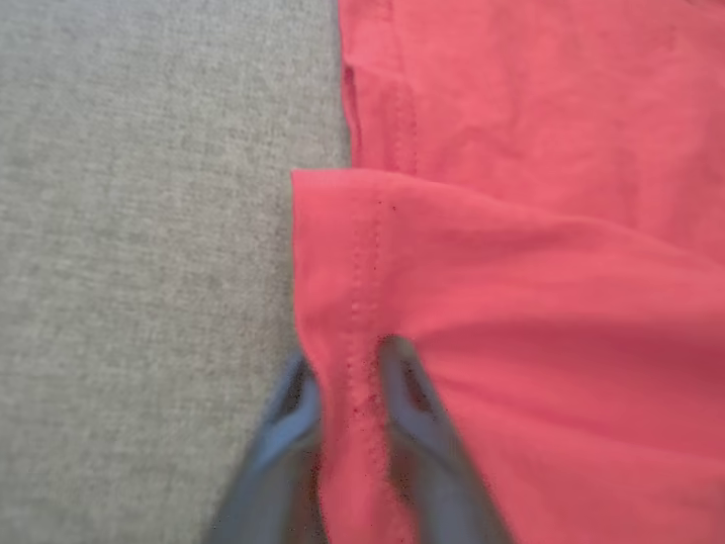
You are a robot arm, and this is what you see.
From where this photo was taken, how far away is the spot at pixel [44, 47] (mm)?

111 mm

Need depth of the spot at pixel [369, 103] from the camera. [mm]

125 mm

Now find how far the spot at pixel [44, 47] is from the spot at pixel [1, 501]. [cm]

9.6 cm

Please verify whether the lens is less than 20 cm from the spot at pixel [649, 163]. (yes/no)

Yes

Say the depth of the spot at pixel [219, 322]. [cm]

9.3 cm

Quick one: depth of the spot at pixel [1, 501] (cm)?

7.2 cm

